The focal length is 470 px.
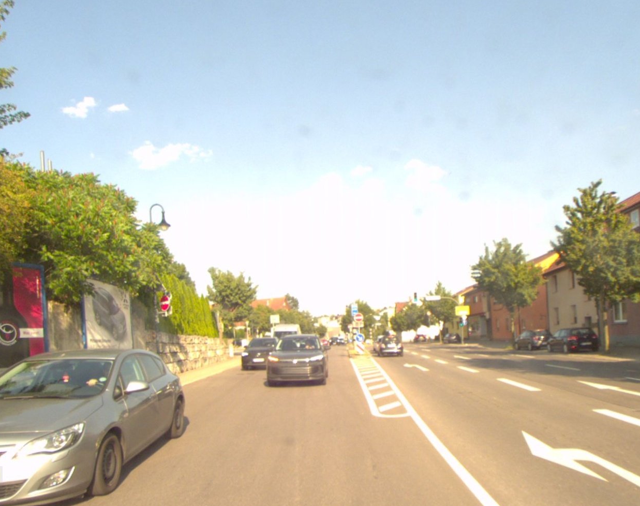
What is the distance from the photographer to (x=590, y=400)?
34.9ft

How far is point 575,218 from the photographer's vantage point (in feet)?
82.4

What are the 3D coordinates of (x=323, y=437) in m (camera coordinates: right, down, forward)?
(0.06, 3.09, 7.47)

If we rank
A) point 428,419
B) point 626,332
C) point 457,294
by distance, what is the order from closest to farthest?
point 428,419
point 626,332
point 457,294

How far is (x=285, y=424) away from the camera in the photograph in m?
8.52

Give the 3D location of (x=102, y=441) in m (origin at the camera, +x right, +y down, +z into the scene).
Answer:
(-2.16, 1.86, 4.39)

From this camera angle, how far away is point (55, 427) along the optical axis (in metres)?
4.26

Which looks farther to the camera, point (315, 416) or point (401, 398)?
point (401, 398)

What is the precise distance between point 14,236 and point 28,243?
171 cm

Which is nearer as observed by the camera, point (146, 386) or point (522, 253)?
point (146, 386)

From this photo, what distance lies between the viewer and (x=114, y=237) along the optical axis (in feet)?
39.5

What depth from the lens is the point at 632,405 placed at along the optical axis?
970 cm

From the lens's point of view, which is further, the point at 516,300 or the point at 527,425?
the point at 516,300

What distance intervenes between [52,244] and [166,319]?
10449mm

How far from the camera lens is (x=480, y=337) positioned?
63073mm

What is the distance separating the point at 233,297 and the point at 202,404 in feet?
90.5

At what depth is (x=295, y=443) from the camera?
692 cm

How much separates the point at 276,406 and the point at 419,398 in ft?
12.5

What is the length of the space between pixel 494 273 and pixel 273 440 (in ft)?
110

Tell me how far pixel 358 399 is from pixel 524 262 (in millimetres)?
30664

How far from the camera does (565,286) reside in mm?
36975

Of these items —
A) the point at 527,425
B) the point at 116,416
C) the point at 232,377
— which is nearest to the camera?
the point at 116,416

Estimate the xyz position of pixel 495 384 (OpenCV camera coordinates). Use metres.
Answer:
(5.52, 4.13, 14.31)
